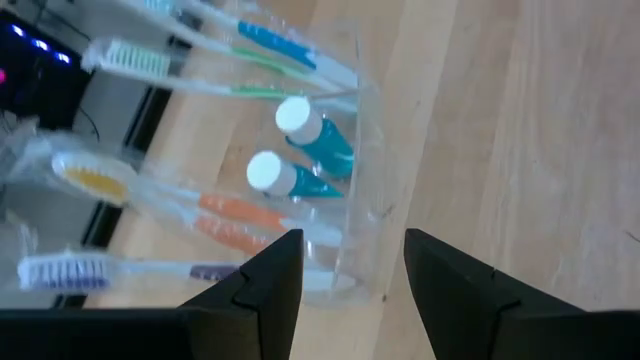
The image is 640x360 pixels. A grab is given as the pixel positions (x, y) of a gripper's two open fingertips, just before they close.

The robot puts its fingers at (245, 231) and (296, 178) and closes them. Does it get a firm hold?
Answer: No

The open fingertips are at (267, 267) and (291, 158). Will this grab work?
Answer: Yes

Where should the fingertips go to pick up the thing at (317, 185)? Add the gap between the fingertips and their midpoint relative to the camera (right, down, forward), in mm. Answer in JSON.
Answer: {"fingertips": [[227, 250], [314, 158]], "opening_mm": 80, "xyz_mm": [-33, 14, 204]}

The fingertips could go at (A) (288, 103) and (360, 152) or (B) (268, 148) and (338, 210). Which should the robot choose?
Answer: A

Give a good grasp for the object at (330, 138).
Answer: [[275, 133], [355, 122]]

